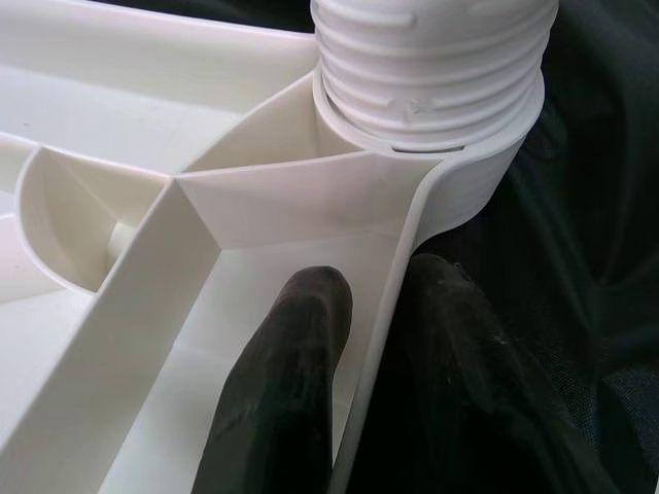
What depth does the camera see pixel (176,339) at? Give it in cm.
12.7cm
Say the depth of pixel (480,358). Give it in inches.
2.4in
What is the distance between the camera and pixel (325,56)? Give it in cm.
8.8cm
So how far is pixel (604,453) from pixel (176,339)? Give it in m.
0.114m
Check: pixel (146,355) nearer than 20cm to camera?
Yep
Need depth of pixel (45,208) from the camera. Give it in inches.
4.9in
